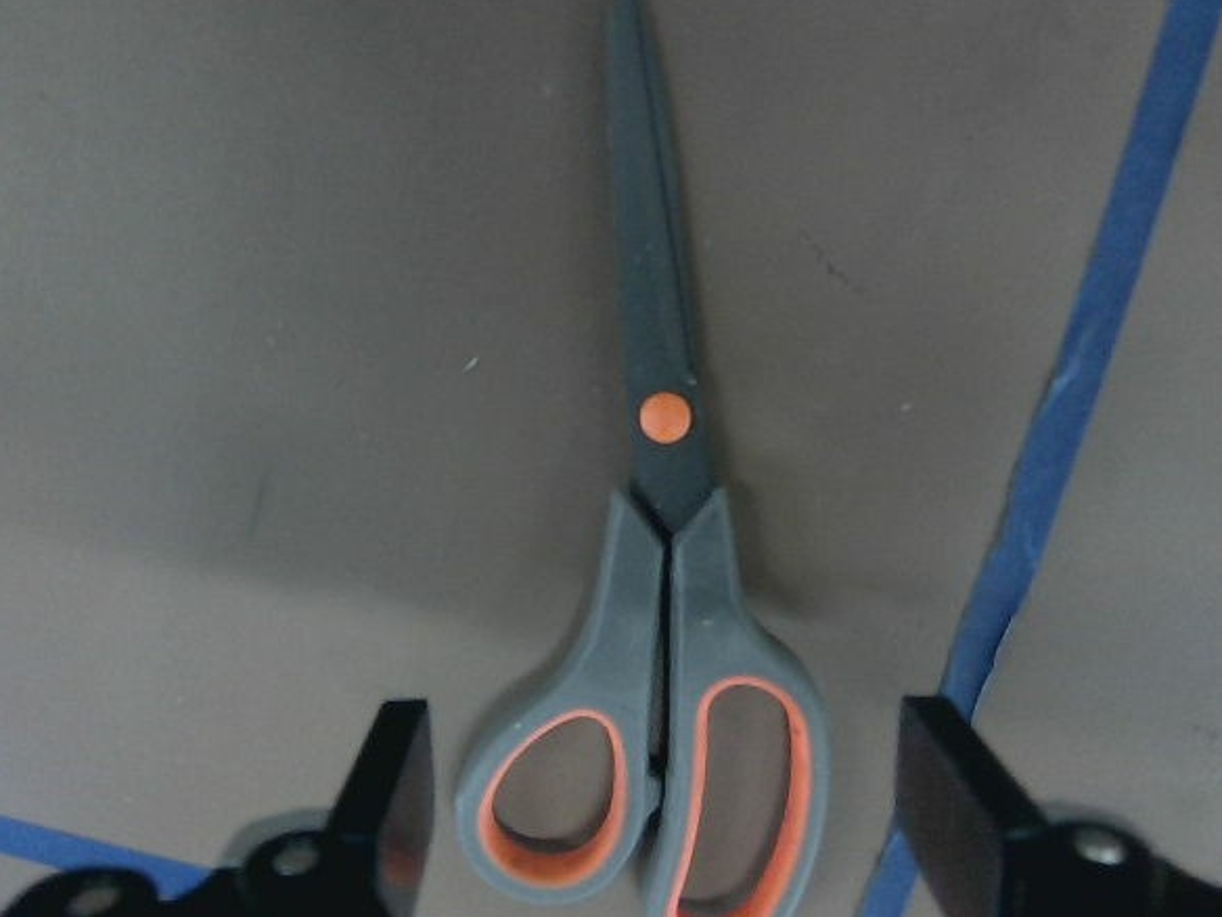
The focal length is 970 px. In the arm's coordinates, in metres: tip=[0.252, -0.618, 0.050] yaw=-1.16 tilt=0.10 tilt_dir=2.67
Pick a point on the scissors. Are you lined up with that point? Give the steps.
Scissors: at (670, 614)
Where the gripper would land: (660, 703)
Error right in the image ≈ 0.001 m
Error up in the image ≈ 0.017 m
Image right, in the arm's axes = (cos(yaw), sin(yaw)) = (cos(-1.16), sin(-1.16)) = (0.399, -0.917)
Image up, in the arm's axes = (-sin(yaw), cos(yaw)) = (0.917, 0.399)
Move = error right × image right + error up × image up = 0.001 × (0.399, -0.917) + 0.017 × (0.917, 0.399) = (0.016, 0.006) m
New position = tip + move = (0.252, -0.618) + (0.016, 0.006) = (0.268, -0.612) m
Distance to move = √(0.016² + 0.006²) = 0.017 m
Lined up (within 0.02 m)? 0.017 < 0.02, so yes
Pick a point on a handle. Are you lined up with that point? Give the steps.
Handle: at (720, 652)
Where the gripper would land: (660, 703)
Error right in the image ≈ 0.011 m
Error up in the image ≈ 0.011 m
Image right, in the arm's axes = (cos(yaw), sin(yaw)) = (cos(-1.16), sin(-1.16)) = (0.399, -0.917)
Image up, in the arm's axes = (-sin(yaw), cos(yaw)) = (0.917, 0.399)
Move = error right × image right + error up × image up = 0.011 × (0.399, -0.917) + 0.011 × (0.917, 0.399) = (0.014, -0.006) m
New position = tip + move = (0.252, -0.618) + (0.014, -0.006) = (0.266, -0.624) m
Distance to move = √(0.014² + (-0.006)²) = 0.015 m
Lined up (within 0.02 m)? 0.015 < 0.02, so yes
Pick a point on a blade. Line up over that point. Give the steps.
Blade: at (674, 480)
Where the gripper would land: (660, 703)
Error right in the image ≈ 0.002 m
Error up in the image ≈ 0.046 m
Image right, in the arm's axes = (cos(yaw), sin(yaw)) = (cos(-1.16), sin(-1.16)) = (0.399, -0.917)
Image up, in the arm's axes = (-sin(yaw), cos(yaw)) = (0.917, 0.399)
Move = error right × image right + error up × image up = 0.002 × (0.399, -0.917) + 0.046 × (0.917, 0.399) = (0.043, 0.017) m
New position = tip + move = (0.252, -0.618) + (0.043, 0.017) = (0.295, -0.601) m
Distance to move = √(0.043² + 0.017²) = 0.046 m
Lined up to begin with (within 0.02 m)? 0.046 ≥ 0.02, so no
